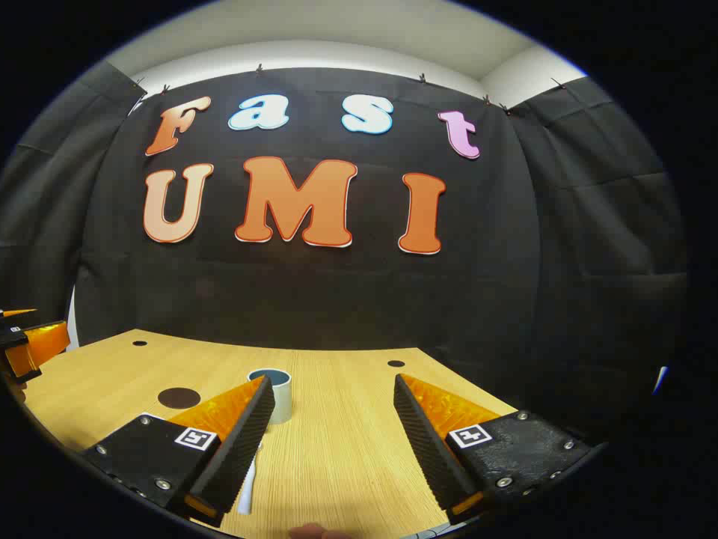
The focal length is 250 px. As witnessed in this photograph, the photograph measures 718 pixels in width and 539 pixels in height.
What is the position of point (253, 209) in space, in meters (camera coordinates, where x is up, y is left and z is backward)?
(0.208, 0.312, -0.645)

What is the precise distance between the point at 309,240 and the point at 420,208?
0.376 metres

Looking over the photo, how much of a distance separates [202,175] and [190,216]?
16.0cm

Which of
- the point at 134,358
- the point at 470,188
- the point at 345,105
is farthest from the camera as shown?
the point at 470,188

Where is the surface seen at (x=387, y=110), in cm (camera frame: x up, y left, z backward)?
(65.6, -12.5, -68.8)

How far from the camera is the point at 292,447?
0.249 meters

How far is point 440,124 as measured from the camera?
28.80 inches

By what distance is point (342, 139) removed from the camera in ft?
2.197

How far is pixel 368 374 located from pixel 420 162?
766 millimetres

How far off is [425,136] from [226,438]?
96.2 cm

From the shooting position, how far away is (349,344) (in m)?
0.775

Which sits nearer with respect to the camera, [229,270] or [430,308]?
[229,270]

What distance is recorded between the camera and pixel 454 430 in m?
0.076

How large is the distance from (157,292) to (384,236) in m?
0.812

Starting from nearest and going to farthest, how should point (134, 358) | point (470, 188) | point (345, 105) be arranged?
1. point (134, 358)
2. point (345, 105)
3. point (470, 188)

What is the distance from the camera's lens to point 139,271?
0.577m

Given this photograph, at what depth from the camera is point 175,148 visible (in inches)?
21.68

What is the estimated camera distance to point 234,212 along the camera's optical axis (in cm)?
63.8

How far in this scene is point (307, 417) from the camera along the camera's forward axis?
1.124 ft

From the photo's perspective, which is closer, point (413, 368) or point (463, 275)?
point (413, 368)

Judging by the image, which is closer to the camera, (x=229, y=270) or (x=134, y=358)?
(x=134, y=358)

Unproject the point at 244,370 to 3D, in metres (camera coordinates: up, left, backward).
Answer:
(-0.288, 0.279, -0.500)

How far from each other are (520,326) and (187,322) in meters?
1.195
